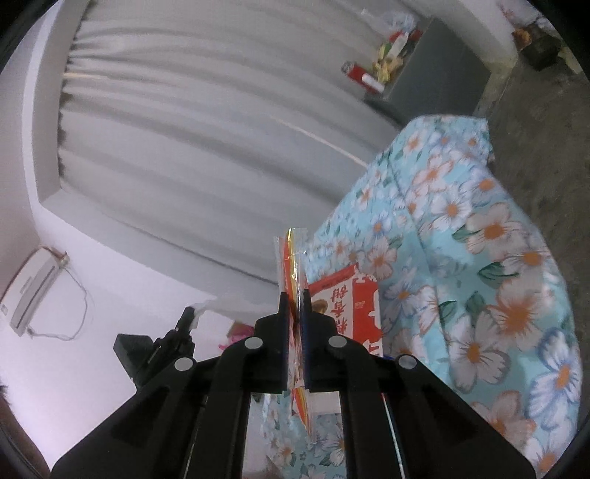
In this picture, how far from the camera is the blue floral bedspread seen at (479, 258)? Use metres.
0.162 m.

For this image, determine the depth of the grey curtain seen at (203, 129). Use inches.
40.8 in.

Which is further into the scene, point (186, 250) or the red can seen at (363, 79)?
Point (186, 250).

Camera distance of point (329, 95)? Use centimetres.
88.2 cm.

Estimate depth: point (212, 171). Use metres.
1.182 m.

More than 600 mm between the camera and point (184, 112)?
Yes.

